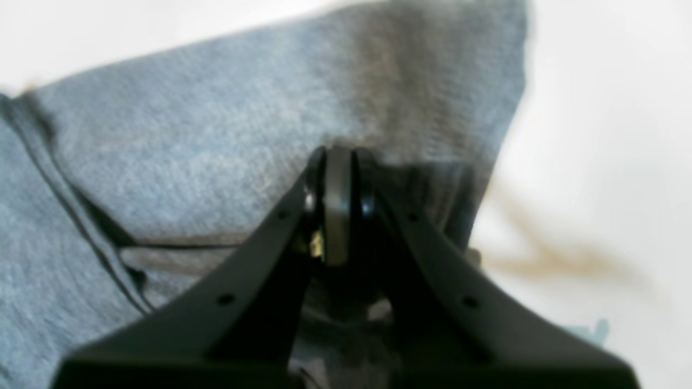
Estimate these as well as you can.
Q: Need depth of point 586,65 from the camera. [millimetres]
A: about 96 mm
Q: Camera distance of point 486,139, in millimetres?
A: about 99 mm
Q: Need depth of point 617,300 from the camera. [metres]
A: about 0.109 m
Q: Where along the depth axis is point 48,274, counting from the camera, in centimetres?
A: about 12.8 cm
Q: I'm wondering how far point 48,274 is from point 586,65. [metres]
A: about 0.226 m
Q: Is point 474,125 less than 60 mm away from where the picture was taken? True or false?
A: false
